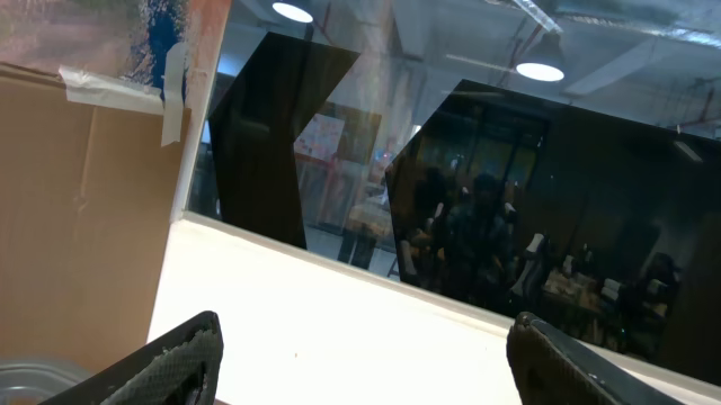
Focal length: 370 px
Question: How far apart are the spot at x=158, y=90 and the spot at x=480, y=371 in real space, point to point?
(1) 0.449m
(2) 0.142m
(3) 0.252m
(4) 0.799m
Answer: 4

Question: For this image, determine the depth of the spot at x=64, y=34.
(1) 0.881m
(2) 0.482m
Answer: 2

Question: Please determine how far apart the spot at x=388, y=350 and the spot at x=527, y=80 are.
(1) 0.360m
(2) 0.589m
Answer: 2

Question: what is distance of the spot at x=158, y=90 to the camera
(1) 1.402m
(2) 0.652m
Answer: 2

